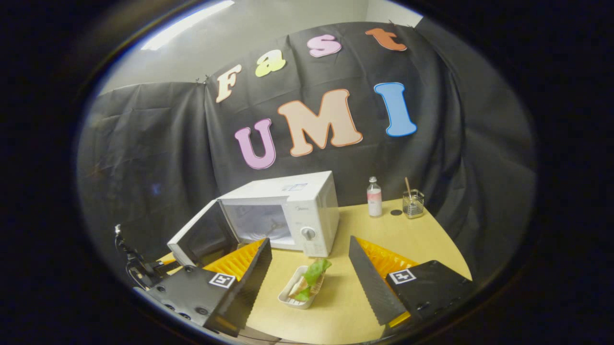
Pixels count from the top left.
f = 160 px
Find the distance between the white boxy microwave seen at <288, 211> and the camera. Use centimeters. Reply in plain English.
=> The camera sees the white boxy microwave seen at <288, 211> at a depth of 40.0 centimetres.
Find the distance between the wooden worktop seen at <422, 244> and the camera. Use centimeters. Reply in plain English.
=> The camera sees the wooden worktop seen at <422, 244> at a depth of 32.4 centimetres.
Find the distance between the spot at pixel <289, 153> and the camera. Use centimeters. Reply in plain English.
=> The camera sees the spot at pixel <289, 153> at a depth of 77.2 centimetres.
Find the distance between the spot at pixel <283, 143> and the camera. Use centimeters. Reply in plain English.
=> The camera sees the spot at pixel <283, 143> at a depth of 76.9 centimetres.
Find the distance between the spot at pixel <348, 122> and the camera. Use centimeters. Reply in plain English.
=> The camera sees the spot at pixel <348, 122> at a depth of 63.8 centimetres.
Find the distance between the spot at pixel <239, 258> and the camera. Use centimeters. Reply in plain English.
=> The camera sees the spot at pixel <239, 258> at a depth of 9.7 centimetres.
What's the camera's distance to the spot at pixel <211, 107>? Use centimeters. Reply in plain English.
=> The spot at pixel <211, 107> sits 88.5 centimetres from the camera.
